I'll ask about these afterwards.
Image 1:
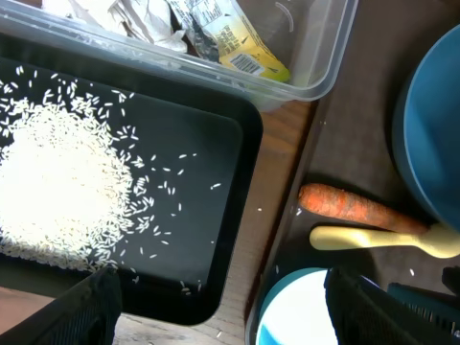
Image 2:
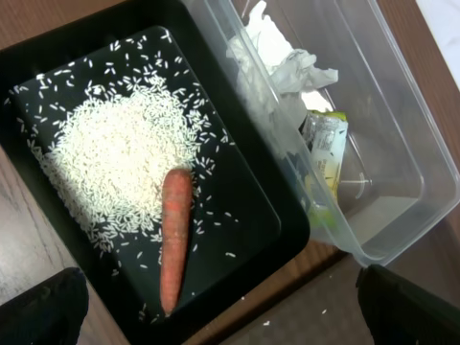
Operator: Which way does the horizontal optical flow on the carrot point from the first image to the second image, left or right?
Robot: Left
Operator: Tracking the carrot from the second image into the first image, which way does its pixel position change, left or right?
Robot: Right
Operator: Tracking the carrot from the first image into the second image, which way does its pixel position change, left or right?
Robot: Left
